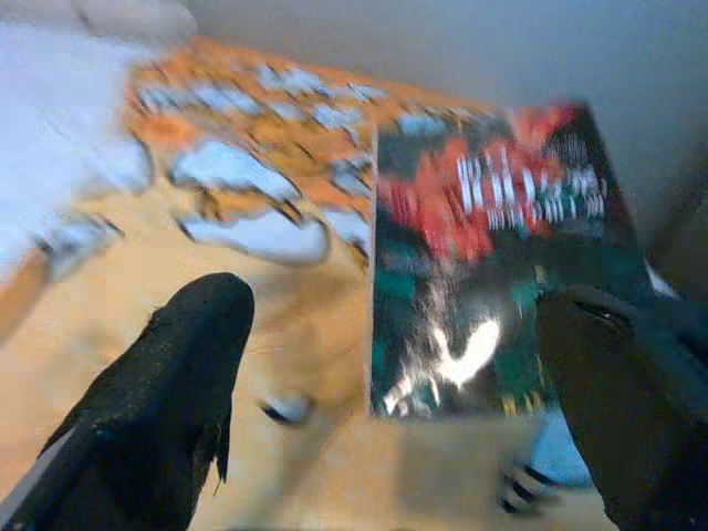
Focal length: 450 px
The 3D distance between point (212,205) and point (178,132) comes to 15 cm.
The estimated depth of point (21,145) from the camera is 58 cm.
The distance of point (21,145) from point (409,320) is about 61 cm.
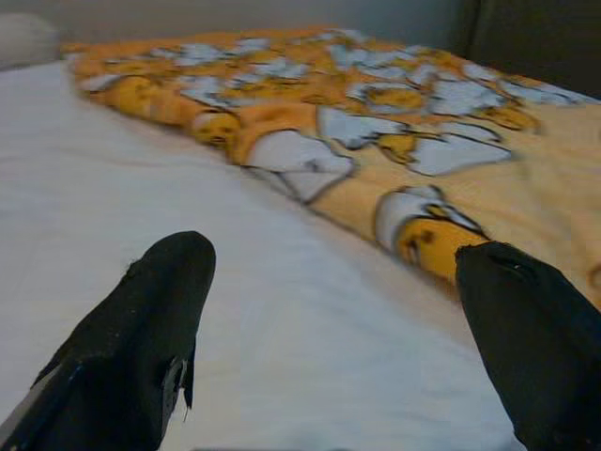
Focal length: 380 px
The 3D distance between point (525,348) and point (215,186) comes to 43 cm.
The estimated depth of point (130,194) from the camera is 46 cm.
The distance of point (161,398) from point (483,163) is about 43 cm.
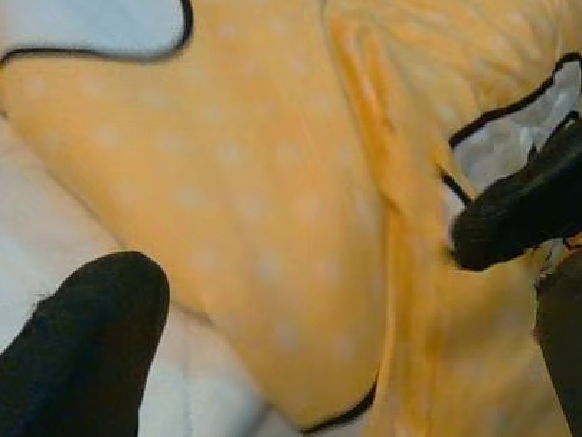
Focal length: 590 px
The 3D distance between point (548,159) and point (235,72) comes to 17 cm.
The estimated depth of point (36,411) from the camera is 6 cm.
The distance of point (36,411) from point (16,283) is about 22 cm.
